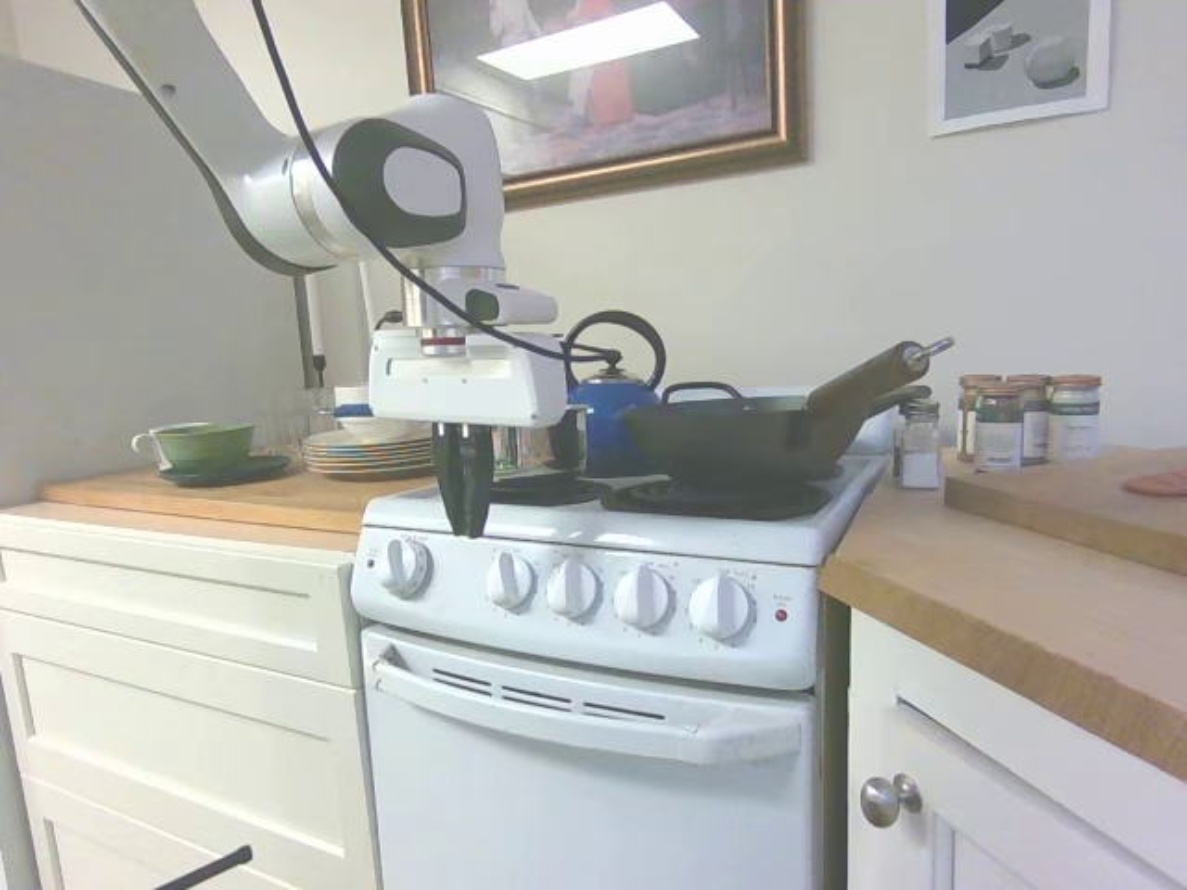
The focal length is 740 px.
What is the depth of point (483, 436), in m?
0.612
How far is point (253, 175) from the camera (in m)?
0.531
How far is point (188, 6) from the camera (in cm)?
48.1
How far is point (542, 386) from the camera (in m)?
0.557
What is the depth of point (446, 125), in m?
0.552
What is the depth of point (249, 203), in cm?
53.4
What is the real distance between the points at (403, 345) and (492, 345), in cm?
10.5
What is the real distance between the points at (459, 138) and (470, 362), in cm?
17.0
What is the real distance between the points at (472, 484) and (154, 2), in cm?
38.5
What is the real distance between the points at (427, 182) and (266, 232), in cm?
12.9
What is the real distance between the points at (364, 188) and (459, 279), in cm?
10.7
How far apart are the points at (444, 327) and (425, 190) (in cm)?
11.0
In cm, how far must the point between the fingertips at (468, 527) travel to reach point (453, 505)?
2.5
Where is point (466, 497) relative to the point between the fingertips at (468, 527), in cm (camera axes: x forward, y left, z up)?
-1.9, -0.2, 2.7
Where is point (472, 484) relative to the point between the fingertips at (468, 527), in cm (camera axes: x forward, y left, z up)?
-2.3, -0.7, 3.8
